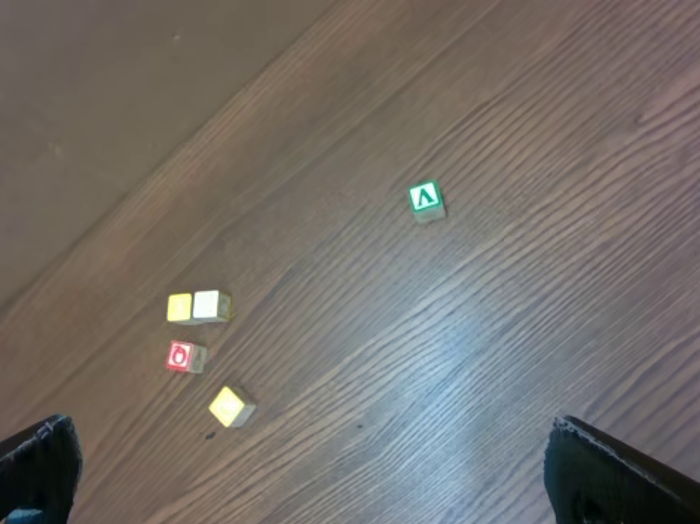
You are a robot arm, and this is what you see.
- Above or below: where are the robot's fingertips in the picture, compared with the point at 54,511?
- Above
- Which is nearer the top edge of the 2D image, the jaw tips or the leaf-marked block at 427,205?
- The leaf-marked block at 427,205
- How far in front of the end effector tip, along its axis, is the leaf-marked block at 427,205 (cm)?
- About 38.0 centimeters
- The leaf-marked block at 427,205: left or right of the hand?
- Right
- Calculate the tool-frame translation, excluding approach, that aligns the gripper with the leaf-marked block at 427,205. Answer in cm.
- Right: 11.2 centimeters, down: 7.1 centimeters
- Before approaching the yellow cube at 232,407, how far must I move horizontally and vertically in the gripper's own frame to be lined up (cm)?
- Left: 8.0 centimeters, down: 26.4 centimeters
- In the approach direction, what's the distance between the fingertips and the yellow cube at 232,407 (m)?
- About 0.314 meters
